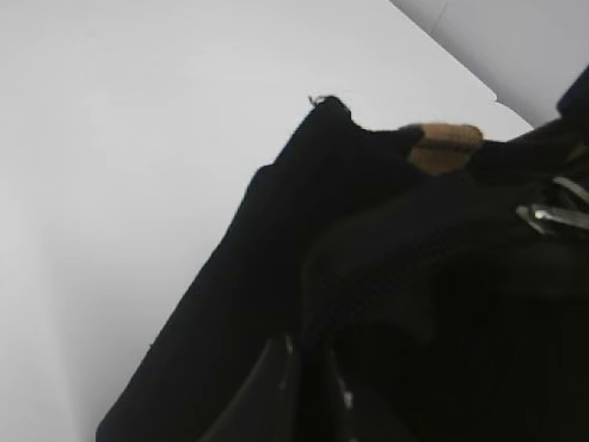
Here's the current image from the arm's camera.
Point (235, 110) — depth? around 17.8 inches
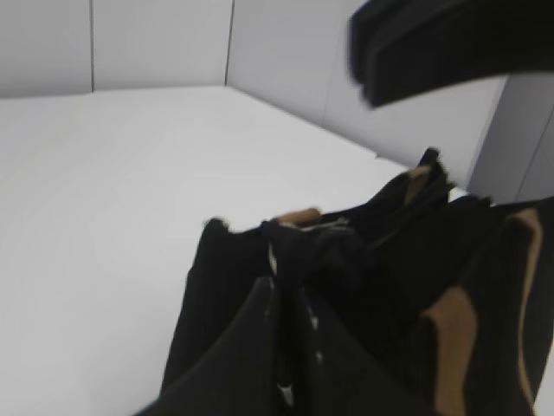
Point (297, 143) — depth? around 29.9 inches
